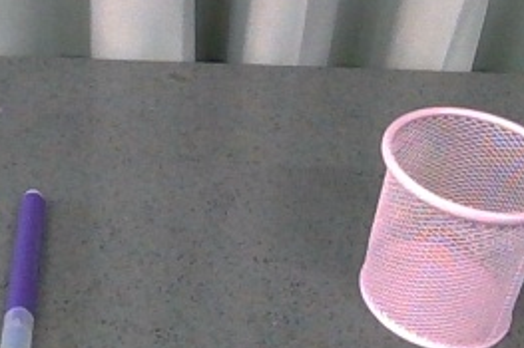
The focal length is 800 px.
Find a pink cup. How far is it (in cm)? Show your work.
Location: (475, 183)
Opposite edges: (398, 332), (501, 117)
Apparent size = sqrt((501 - 398)^2 + (332 - 117)^2) = 238 px
Physical size ≈ 12.5 cm
Distance from the camera = focal length * physical size / apparent size = 800 * 12.5 / 238 = 42.0 cm
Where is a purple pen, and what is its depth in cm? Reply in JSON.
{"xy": [22, 283], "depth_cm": 43.1}
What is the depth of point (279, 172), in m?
0.543
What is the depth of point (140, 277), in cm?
45.1
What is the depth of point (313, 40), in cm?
67.4
